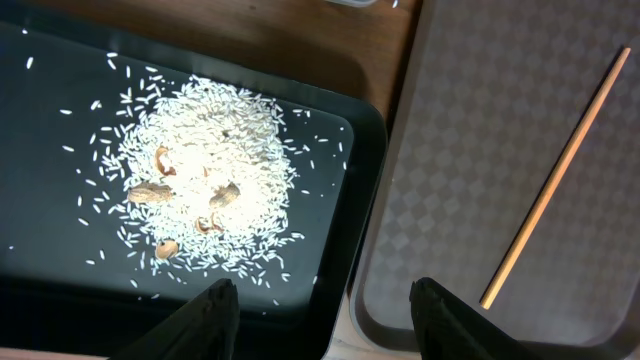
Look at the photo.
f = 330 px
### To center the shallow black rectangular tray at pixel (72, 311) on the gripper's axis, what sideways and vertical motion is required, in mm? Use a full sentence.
To center the shallow black rectangular tray at pixel (72, 311) on the tool axis, the gripper moves 166mm to the left and 100mm down.

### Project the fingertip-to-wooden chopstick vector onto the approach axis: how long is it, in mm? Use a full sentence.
The approach-axis offset between the TCP and the wooden chopstick is 185mm.

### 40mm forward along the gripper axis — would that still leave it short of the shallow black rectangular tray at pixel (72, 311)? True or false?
True.

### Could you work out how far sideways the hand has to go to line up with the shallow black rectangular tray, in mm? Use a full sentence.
The lateral shift required before the jaws line up with the shallow black rectangular tray is 166mm to the left.

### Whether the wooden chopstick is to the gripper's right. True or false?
True.

